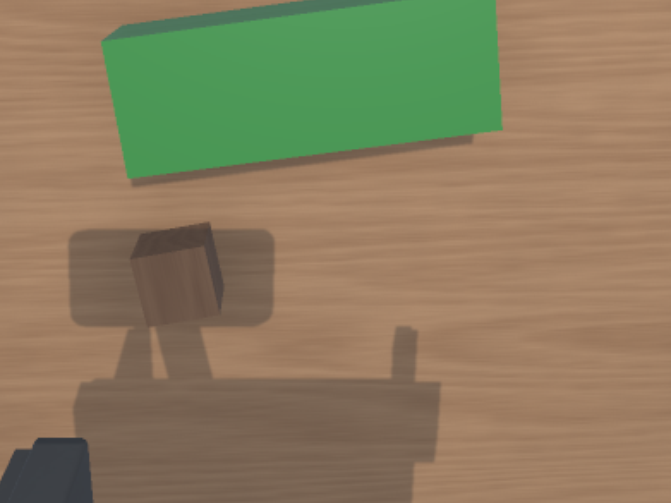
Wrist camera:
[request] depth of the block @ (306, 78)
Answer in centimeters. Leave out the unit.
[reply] 36.1
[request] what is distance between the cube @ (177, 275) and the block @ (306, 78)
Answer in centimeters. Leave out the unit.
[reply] 10.7
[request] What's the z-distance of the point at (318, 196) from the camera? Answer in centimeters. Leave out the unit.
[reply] 43.2
